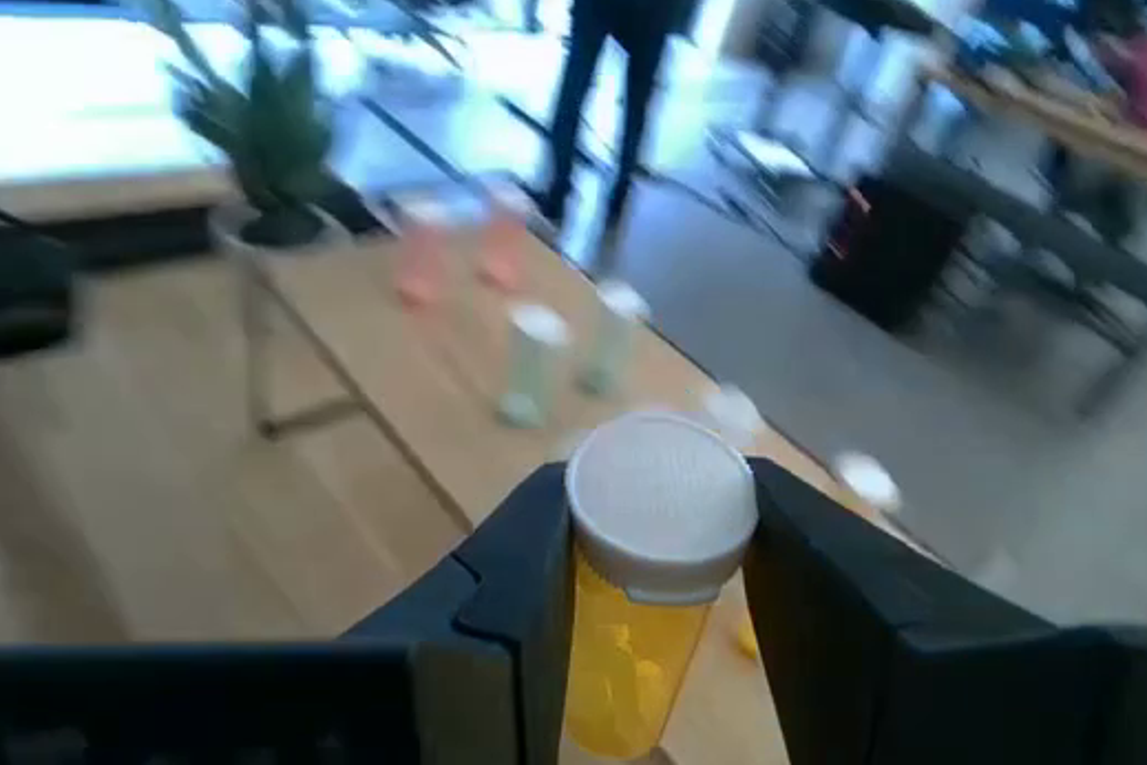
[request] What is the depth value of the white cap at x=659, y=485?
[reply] 9.7 centimeters.
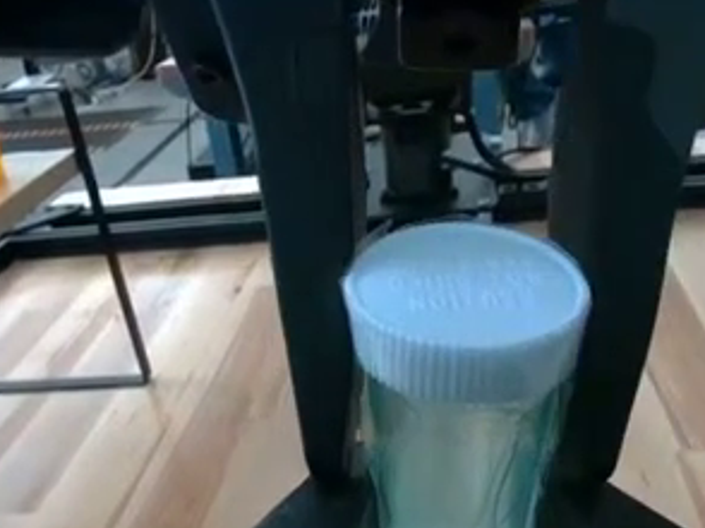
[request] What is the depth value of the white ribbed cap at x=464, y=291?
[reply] 8.7 centimeters.
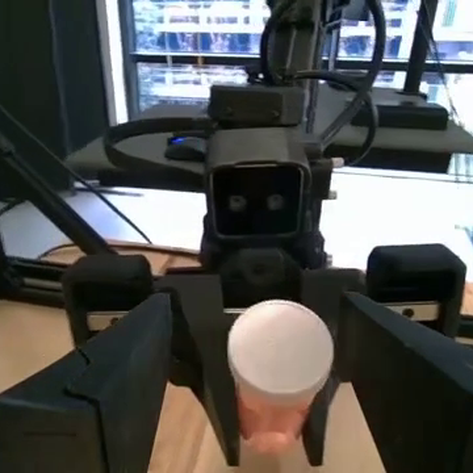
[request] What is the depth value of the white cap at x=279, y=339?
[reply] 10.5 centimeters.
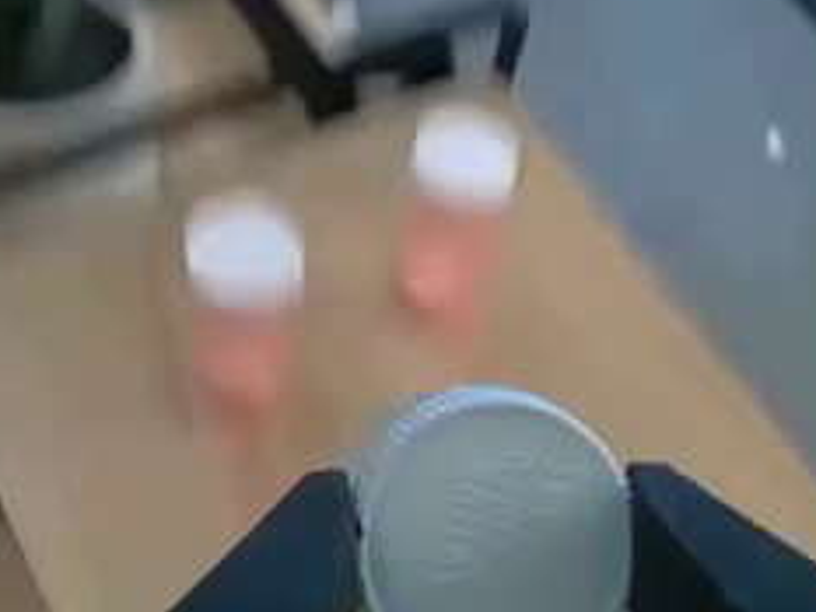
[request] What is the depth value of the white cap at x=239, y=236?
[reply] 26.2 centimeters.
